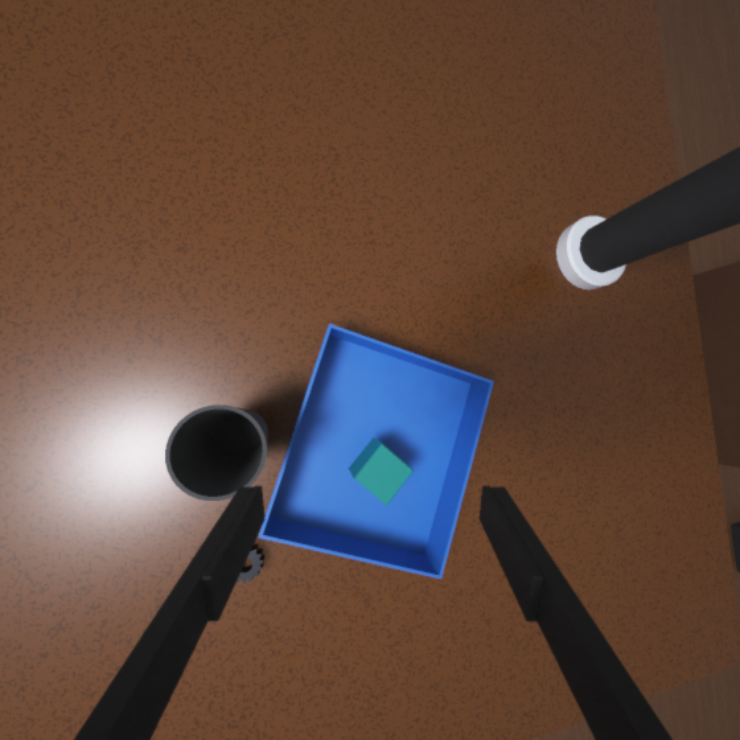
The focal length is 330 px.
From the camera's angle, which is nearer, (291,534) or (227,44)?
(291,534)

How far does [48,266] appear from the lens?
1.015 feet

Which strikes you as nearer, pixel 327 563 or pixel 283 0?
pixel 327 563

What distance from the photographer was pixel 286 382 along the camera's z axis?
0.35 meters

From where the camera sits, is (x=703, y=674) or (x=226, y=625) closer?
(x=226, y=625)

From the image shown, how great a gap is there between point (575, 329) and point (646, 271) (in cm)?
14.4

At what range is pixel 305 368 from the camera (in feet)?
1.15

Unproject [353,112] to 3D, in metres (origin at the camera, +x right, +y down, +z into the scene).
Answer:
(-0.019, -0.296, 0.377)

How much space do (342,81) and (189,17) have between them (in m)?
0.17

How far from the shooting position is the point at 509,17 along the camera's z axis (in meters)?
0.43

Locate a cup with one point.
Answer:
(217, 451)

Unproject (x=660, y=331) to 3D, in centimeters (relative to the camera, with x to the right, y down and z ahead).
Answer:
(39.5, -5.3, 44.5)

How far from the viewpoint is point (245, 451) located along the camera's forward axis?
0.33 metres

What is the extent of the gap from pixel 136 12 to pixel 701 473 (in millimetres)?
865

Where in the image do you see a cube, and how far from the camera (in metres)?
(379, 471), 0.314 metres

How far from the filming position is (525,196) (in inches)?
16.36

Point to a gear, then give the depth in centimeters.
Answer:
[254,567], 31.9 centimeters

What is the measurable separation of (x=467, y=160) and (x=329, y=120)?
17.0 centimetres

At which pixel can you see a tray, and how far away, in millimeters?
(403, 420), 365 millimeters

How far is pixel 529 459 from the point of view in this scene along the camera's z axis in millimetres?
396

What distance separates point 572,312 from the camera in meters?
0.42
